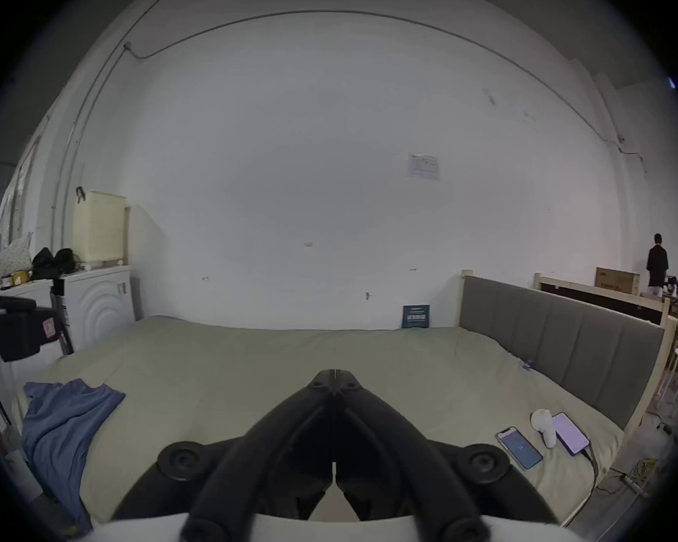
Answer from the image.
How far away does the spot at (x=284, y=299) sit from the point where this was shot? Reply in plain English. Seen from the camera, the spot at (x=284, y=299) lies at a depth of 119.2 cm.
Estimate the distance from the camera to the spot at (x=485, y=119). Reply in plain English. Looking through the camera, the spot at (x=485, y=119) is about 115.9 cm away.
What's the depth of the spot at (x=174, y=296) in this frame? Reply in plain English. In camera coordinates, the spot at (x=174, y=296) has a depth of 114.9 cm.
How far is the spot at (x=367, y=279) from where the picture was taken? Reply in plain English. Seen from the camera, the spot at (x=367, y=279) lies at a depth of 121.5 cm.
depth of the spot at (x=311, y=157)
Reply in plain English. The estimated depth of the spot at (x=311, y=157) from the camera is 113.5 cm.
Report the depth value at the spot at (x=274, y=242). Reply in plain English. The spot at (x=274, y=242) lies at roughly 116.6 cm from the camera.
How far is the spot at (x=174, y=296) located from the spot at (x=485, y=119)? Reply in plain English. The spot at (x=174, y=296) and the spot at (x=485, y=119) are 257.7 cm apart.
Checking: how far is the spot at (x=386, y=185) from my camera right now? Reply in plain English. The camera is separated from the spot at (x=386, y=185) by 117.6 cm.
